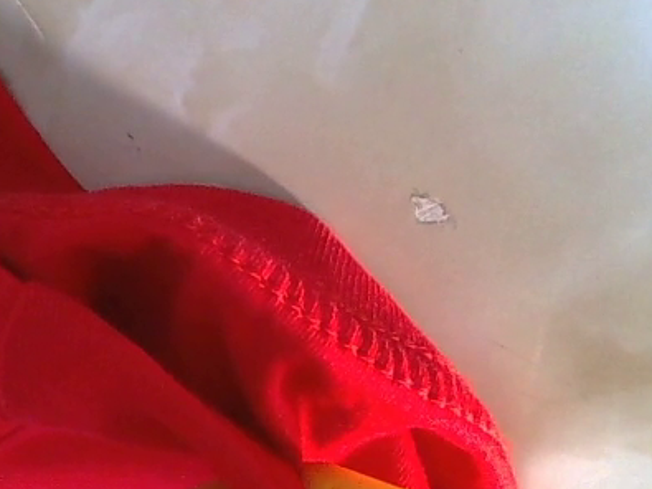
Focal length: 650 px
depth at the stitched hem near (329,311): 8.9 centimeters
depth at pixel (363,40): 8.6 centimeters
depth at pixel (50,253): 9.8 centimeters
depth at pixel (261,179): 9.7 centimeters
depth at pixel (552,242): 8.8 centimeters
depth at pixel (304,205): 9.6 centimeters
